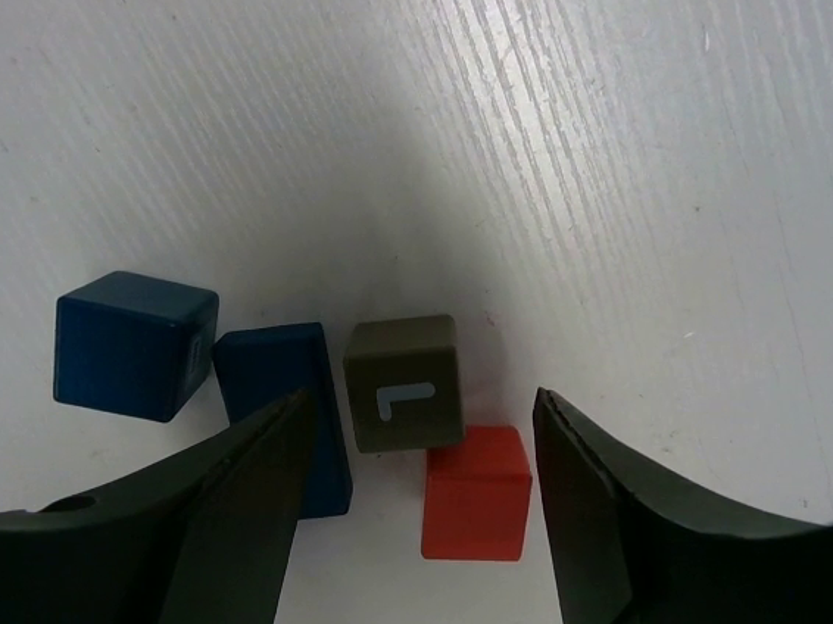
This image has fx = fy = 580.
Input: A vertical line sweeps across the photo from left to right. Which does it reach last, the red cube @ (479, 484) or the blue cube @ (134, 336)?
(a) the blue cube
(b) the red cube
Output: b
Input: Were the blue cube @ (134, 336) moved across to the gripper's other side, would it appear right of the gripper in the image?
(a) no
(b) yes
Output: b
